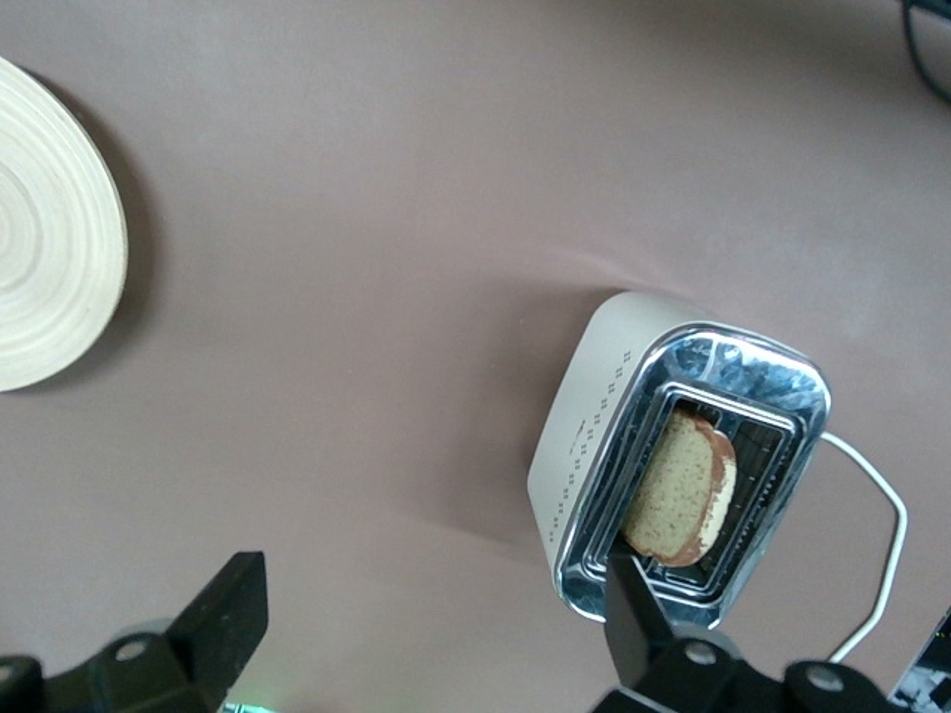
The toaster vs the bread: smaller in real life is the bread.
direction to move the bread to reach the plate at (64,245), left or right: left
To sit at the horizontal centre of the frame, the toaster should move left.
